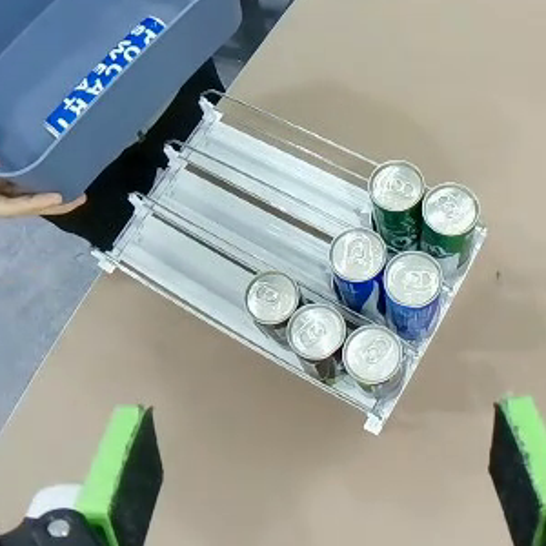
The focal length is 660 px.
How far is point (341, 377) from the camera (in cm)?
65.6
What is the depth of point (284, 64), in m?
0.84
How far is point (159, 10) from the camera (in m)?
0.63
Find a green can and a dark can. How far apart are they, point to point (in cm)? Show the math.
Green can: at (452, 208), depth: about 58.1 cm
Dark can: at (394, 184), depth: about 59.9 cm
Difference across the image: about 5.5 cm
Depth difference = 59.9 - 58.1 = 1.8 cm
Total distance = sqrt(difference across the image^2 + depth difference^2) = sqrt(5.5^2 + 1.8^2) = 5.8 cm
